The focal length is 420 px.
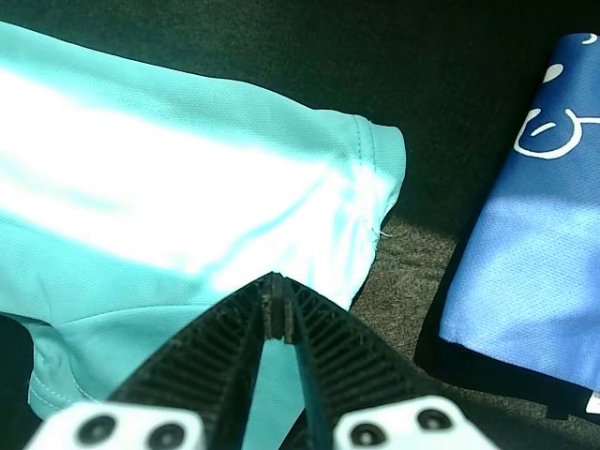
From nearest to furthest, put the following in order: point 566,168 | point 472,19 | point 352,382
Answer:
point 352,382 < point 566,168 < point 472,19

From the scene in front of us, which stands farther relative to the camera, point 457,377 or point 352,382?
point 457,377

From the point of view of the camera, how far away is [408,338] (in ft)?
0.77

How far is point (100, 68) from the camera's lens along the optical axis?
0.726 feet

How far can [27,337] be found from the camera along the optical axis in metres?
0.23

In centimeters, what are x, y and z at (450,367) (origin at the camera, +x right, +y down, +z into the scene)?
(8.5, 8.1, 23.6)

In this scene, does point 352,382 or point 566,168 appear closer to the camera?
point 352,382

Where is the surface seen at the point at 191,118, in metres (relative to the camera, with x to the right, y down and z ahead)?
(-0.054, -0.052, 0.222)

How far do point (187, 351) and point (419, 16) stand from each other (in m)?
0.22

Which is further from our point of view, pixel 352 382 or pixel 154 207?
pixel 154 207

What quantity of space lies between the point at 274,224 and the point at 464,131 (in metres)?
0.12

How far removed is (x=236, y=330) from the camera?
0.11 m

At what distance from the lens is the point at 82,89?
0.22 m

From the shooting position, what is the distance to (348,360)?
9.4 centimetres

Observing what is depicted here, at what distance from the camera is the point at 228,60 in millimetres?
231

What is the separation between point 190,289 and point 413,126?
0.484ft

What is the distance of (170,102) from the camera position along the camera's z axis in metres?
0.22

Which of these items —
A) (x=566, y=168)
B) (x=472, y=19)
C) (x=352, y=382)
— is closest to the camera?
(x=352, y=382)

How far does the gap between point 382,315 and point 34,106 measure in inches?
8.37

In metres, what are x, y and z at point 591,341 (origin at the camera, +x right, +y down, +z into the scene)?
(0.126, 0.052, 0.182)

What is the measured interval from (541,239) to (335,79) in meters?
0.13

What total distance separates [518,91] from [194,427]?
9.52 inches

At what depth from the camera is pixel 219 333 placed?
0.342ft
